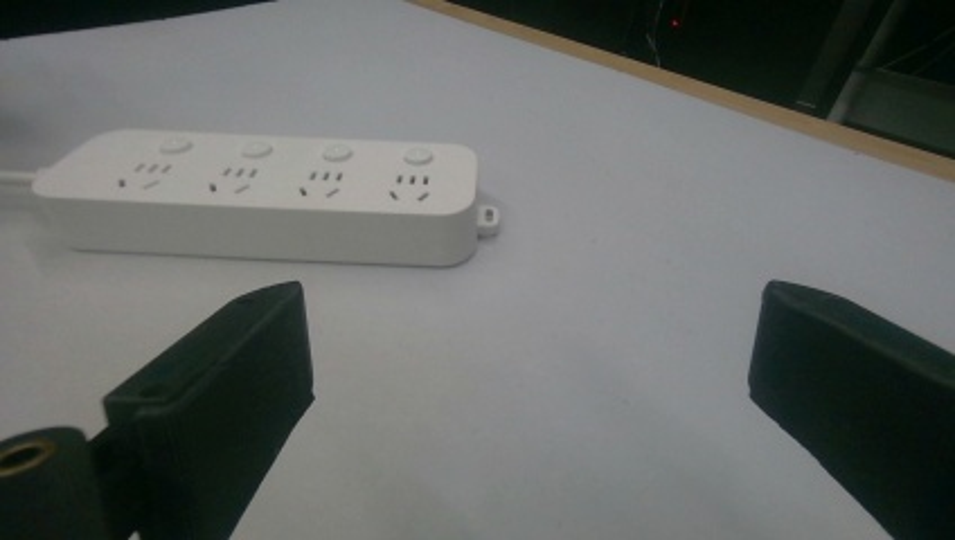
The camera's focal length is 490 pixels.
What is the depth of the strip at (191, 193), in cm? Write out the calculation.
Actual size ~ 20.1 cm
Opposite edges: (30, 186), (475, 206)
Size in pixels = sqrt((475 - 30)**2 + (206 - 186)**2) = 445 px
Depth = focal length * actual size / size in pixels = 490 * 20.1 / 445 = 22.1 cm
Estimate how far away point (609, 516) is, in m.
0.155
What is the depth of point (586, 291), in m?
0.232
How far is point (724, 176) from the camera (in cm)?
32.3
